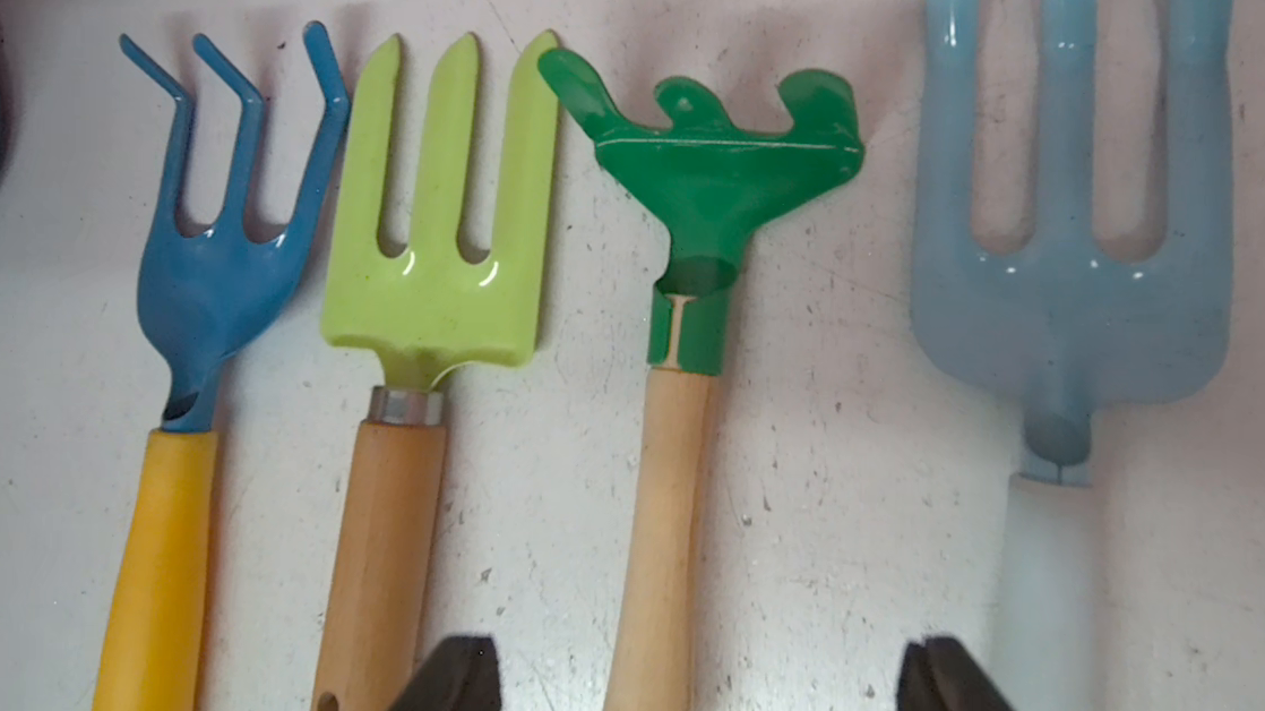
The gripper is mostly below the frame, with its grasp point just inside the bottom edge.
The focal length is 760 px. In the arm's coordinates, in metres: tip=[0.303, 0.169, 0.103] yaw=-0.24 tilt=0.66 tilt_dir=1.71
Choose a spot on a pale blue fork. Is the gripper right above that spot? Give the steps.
Pale blue fork: pixel (1073, 185)
Where the gripper would land: (829, 534)
Error right in the picture ≈ 0.057 m
Error up in the picture ≈ 0.076 m
Picture right, in the arm's axes = (cos(yaw), sin(yaw)) = (cos(-0.24), sin(-0.24)) = (0.971, -0.238)
Picture up, in the arm's axes = (-sin(yaw), cos(yaw)) = (0.238, 0.971)
Move = error right × picture right + error up × picture up = 0.057 × (0.971, -0.238) + 0.076 × (0.238, 0.971) = (0.073, 0.060) m
Goal = tip + move = (0.303, 0.169) + (0.073, 0.060) = (0.376, 0.229) m
Length of the move = √(0.073² + 0.060²) = 0.094 m
Lined up (within 0.02 m)? 0.094 ≥ 0.02, so no
